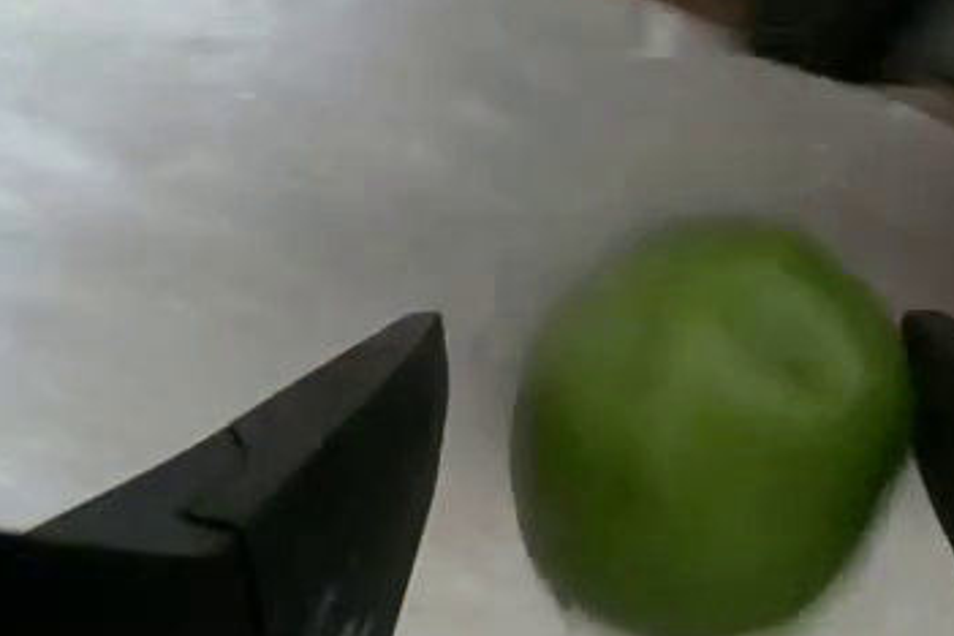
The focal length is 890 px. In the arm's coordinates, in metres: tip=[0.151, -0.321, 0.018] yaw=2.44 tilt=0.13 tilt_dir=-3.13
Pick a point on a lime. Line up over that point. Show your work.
Lime: pixel (710, 411)
Where the gripper would land: (679, 354)
Error right in the picture ≈ -0.001 m
Error up in the picture ≈ 0.004 m
Picture right, in the arm's axes = (cos(yaw), sin(yaw)) = (cos(2.44), sin(2.44)) = (-0.764, 0.645)
Picture up, in the arm's axes = (-sin(yaw), cos(yaw)) = (-0.645, -0.764)
Move = error right × picture right + error up × picture up = -0.001 × (-0.764, 0.645) + 0.004 × (-0.645, -0.764) = (-0.002, -0.004) m
Goal = tip + move = (0.151, -0.321) + (-0.002, -0.004) = (0.149, -0.325) m
Length of the move = √((-0.002)² + (-0.004)²) = 0.004 m
Lined up before moving (within 0.02 m)? 0.004 < 0.02, so yes
